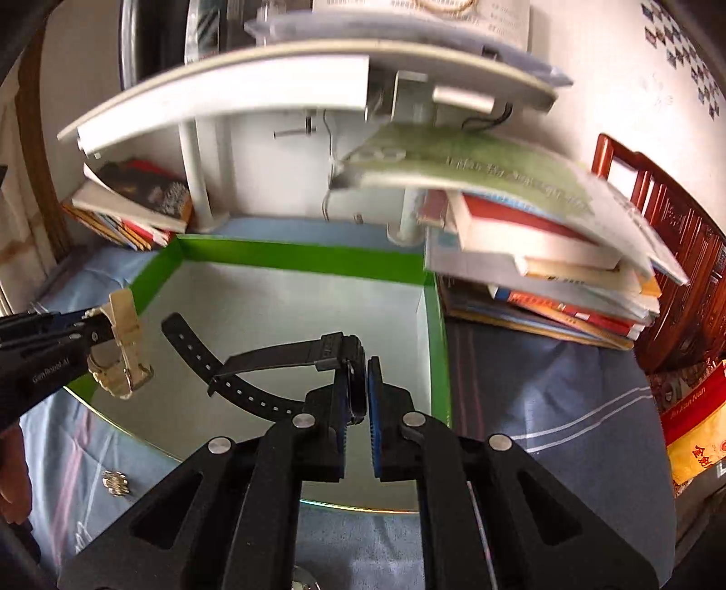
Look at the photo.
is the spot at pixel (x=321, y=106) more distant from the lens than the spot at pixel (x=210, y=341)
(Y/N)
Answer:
N
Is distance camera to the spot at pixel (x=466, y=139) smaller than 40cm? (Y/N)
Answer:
Y
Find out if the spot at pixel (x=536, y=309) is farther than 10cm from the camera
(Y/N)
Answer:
Y
